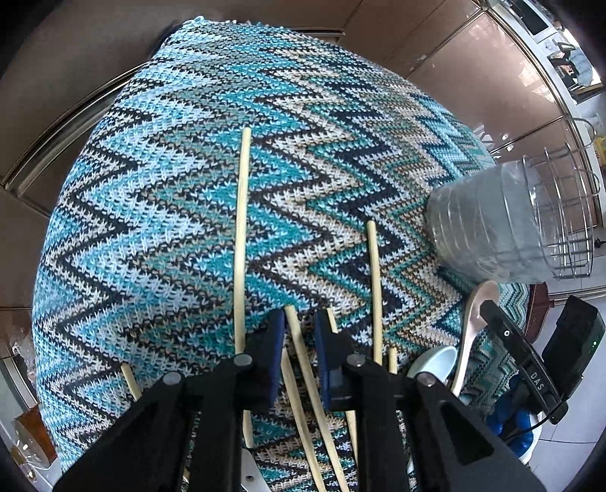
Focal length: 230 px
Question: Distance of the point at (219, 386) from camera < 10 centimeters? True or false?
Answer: true

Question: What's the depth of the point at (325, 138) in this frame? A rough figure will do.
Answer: 15 centimeters

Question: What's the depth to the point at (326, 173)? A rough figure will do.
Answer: 14 centimeters

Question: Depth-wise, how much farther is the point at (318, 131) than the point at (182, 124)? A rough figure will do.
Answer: 3 centimeters

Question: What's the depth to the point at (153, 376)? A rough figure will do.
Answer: 9 centimeters

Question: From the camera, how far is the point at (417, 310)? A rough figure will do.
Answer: 15 centimeters

